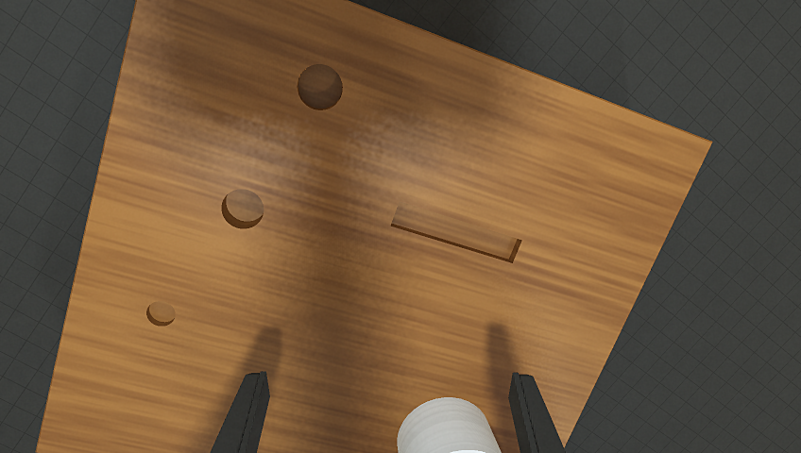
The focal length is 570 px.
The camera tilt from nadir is 18°.
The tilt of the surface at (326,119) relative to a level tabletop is 0°.
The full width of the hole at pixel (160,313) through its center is 0.01 metres.
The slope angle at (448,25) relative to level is 0°.
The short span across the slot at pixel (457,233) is 0.01 metres.
